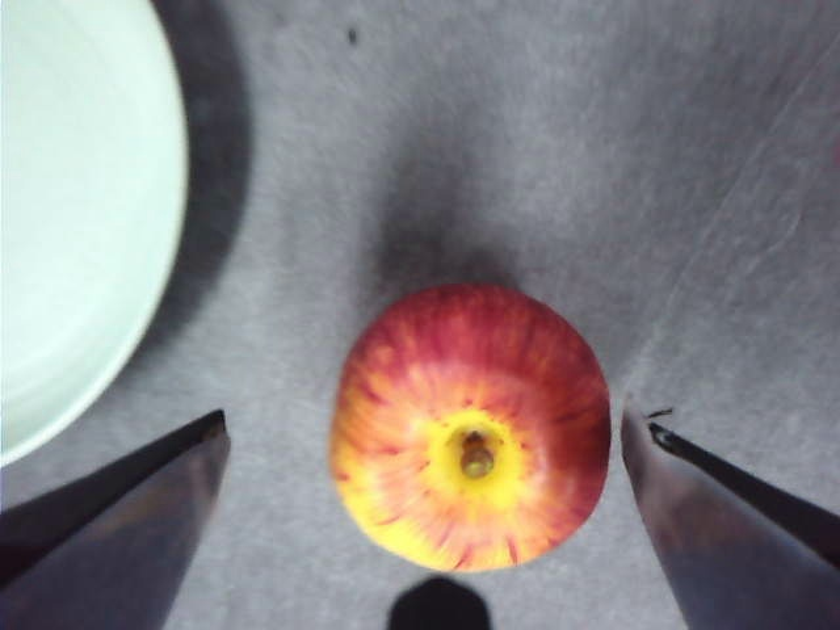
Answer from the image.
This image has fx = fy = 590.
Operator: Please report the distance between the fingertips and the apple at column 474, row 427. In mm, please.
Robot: 12 mm.
